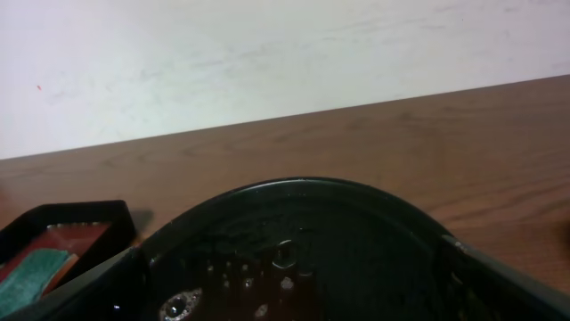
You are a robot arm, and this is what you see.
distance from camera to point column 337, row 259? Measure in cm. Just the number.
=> 27.9
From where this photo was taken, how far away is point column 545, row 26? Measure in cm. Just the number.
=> 49.2
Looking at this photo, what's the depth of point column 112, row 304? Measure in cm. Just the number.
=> 7.9
